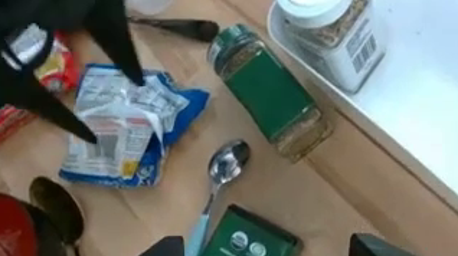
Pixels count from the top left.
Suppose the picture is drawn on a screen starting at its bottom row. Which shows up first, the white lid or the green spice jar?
The green spice jar.
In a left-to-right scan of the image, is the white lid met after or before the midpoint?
After.
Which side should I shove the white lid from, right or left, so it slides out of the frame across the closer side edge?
Left.
